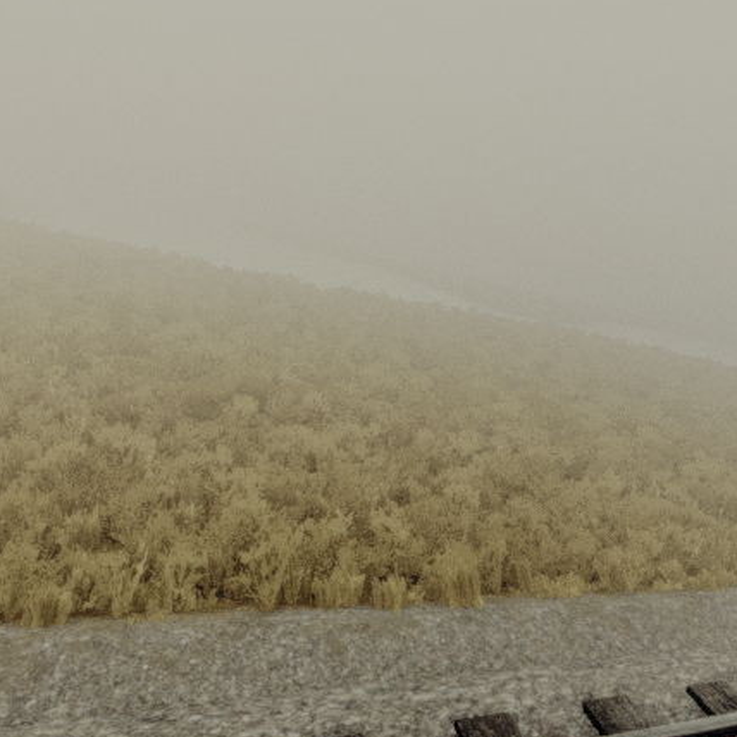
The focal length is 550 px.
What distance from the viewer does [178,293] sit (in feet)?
61.4

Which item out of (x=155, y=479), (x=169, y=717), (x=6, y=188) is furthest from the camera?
(x=6, y=188)

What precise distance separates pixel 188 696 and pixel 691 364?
97.9 feet

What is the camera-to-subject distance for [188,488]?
7.21 m

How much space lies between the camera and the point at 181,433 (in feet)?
27.1

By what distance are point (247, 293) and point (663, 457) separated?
15329 millimetres

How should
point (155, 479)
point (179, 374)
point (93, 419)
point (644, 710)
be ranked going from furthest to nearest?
point (179, 374), point (93, 419), point (155, 479), point (644, 710)

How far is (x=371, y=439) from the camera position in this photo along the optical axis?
10001mm

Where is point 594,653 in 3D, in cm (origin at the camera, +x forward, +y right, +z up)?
(499, 209, -260)

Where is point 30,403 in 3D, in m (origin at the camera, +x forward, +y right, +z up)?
(8.80, -4.86, -0.48)

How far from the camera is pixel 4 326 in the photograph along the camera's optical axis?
1175 centimetres

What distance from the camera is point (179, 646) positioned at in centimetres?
443

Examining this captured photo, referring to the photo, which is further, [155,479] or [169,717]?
[155,479]

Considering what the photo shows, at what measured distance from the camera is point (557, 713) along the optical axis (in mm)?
4081

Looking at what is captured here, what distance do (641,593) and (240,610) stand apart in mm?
4484

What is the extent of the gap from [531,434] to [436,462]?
3133mm

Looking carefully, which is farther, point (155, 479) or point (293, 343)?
point (293, 343)

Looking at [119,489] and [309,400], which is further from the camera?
[309,400]

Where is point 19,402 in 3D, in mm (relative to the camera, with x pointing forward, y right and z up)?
(8622, -4899, -443)

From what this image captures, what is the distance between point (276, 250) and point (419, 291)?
17.4m

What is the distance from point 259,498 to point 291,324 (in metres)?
10.5
